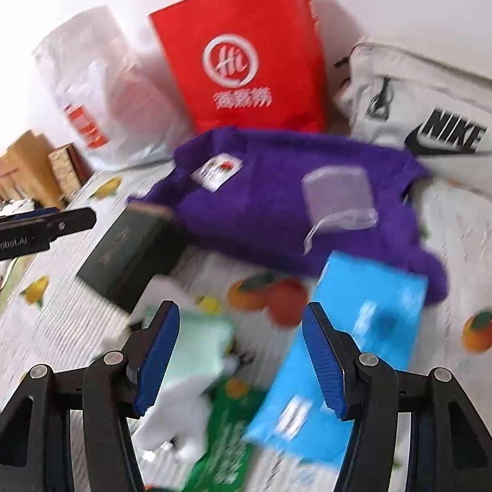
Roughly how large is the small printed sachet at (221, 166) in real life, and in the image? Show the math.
Actual size: about 7.2 cm
Edge pixels: (200, 185), (234, 156)
Size in the image = sqrt((234 - 200)^2 + (185 - 156)^2) = 45 px
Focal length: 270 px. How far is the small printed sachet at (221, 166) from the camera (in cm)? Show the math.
Distance from the camera = focal length * actual size / size in the image = 270 * 7.2 / 45 = 43.2 cm
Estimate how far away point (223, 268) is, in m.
0.298
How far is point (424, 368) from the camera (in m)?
0.174
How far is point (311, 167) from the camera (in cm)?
36.3
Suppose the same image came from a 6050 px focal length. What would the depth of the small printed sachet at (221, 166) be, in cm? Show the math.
Distance from the camera = focal length * actual size / size in the image = 6050 * 7.2 / 45 = 968.0 cm
